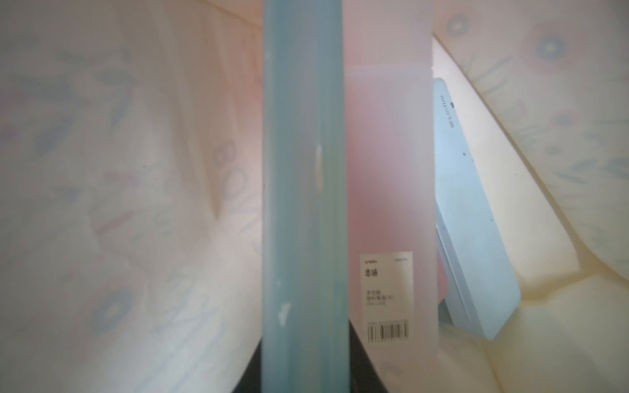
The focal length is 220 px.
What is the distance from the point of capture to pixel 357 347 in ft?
0.233

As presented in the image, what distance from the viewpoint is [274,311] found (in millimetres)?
62

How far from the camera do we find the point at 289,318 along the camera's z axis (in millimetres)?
61

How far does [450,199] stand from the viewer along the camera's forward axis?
16.8 cm

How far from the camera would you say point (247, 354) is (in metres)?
0.164

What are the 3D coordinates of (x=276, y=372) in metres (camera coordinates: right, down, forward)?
(-0.009, 0.045, 0.060)

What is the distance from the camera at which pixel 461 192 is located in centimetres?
17.0

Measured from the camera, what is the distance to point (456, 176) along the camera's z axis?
0.169m

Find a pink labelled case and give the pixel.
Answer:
[387,204]

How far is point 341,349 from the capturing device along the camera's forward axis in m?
0.064
